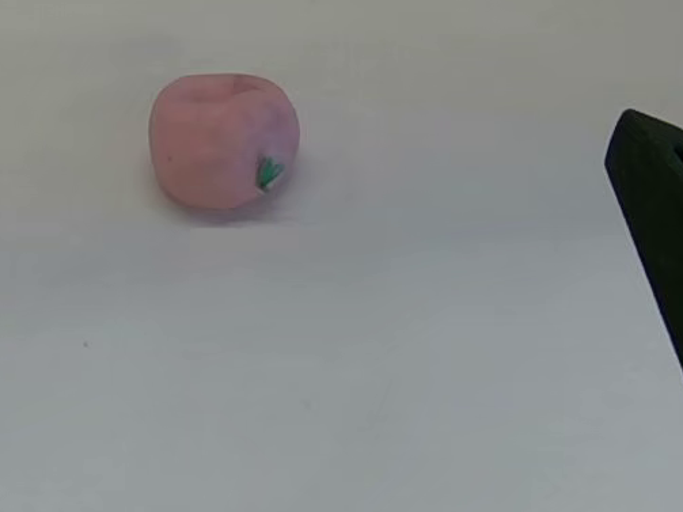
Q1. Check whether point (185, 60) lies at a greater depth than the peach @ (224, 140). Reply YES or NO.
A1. YES

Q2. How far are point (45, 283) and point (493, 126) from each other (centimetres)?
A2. Around 22.6 centimetres, point to point.

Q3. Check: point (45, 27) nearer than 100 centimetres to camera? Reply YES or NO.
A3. YES

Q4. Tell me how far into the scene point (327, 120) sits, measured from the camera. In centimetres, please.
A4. Somewhere near 43.2 centimetres.

